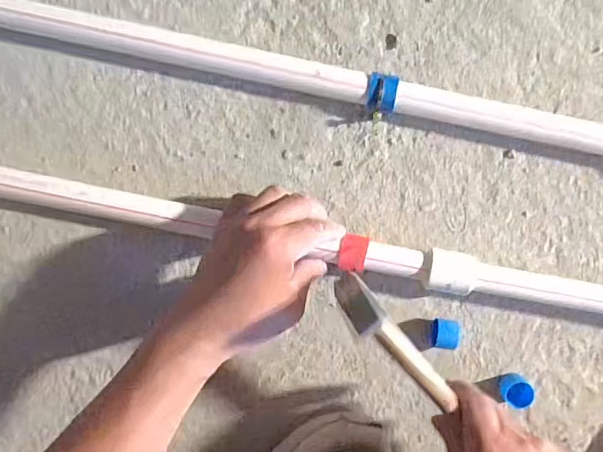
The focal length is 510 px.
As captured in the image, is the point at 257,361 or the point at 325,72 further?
the point at 257,361

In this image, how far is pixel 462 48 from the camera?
442mm

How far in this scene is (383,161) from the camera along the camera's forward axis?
45.6 cm

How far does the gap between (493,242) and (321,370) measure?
19.9 cm

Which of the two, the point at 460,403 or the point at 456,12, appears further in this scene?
the point at 456,12

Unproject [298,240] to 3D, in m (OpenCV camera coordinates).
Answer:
(-0.001, 0.011, 0.383)

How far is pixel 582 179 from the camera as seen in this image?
45.0cm

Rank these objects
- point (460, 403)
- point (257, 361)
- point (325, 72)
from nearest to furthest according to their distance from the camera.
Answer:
point (460, 403), point (325, 72), point (257, 361)

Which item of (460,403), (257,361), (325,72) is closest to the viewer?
(460,403)

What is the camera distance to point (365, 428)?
446mm

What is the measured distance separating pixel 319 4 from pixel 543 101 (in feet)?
0.704

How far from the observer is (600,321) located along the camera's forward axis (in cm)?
46.0

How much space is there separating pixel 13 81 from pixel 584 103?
0.495 meters

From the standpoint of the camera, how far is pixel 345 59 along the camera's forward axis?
44.8cm

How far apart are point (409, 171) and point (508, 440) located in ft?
0.771

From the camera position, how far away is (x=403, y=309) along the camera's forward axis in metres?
0.463

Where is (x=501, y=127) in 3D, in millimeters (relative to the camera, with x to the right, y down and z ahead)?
(180, -88, 444)

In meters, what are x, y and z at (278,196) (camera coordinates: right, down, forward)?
(-0.016, -0.023, 0.409)

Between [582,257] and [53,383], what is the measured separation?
0.498 meters

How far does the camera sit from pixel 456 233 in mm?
459

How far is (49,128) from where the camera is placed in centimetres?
46.7

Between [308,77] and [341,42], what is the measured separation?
0.157ft

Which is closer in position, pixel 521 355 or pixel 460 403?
pixel 460 403
